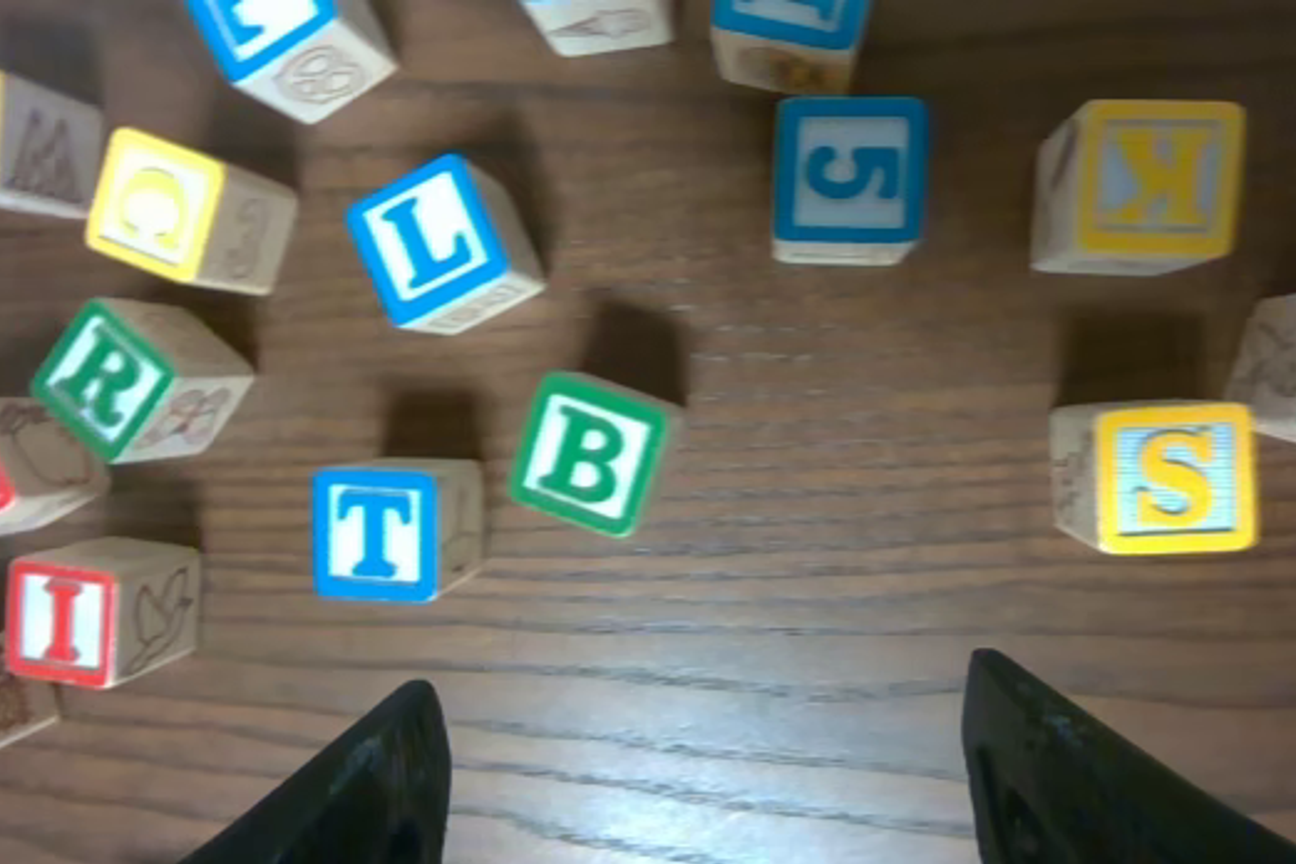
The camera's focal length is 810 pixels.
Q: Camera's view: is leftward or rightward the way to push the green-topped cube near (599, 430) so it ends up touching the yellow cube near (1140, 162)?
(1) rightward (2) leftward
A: (1)
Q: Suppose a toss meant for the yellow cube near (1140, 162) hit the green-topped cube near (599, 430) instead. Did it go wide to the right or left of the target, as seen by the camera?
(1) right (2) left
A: (2)
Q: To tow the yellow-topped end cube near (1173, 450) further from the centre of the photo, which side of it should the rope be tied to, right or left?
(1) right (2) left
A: (1)
